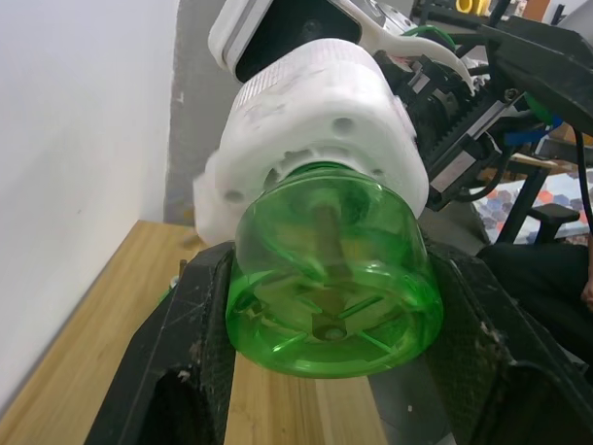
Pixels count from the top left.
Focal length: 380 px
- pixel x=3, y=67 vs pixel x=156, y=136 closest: pixel x=3, y=67
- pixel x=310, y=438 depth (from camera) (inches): 12.0
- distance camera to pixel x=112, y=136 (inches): 16.9
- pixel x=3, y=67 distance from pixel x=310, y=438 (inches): 13.4
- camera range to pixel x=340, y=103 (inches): 3.5
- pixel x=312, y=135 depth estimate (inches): 3.6
